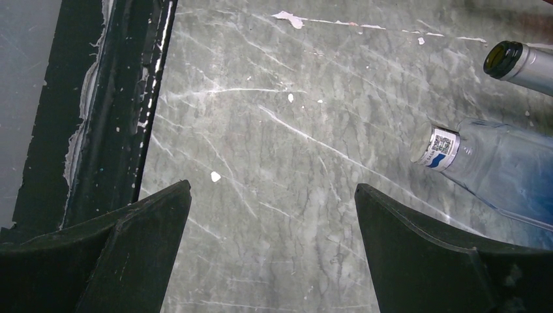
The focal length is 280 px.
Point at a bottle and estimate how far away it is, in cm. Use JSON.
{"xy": [492, 156], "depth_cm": 19.0}
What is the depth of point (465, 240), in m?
0.074
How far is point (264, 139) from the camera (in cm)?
27.7
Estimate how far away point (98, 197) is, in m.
0.276
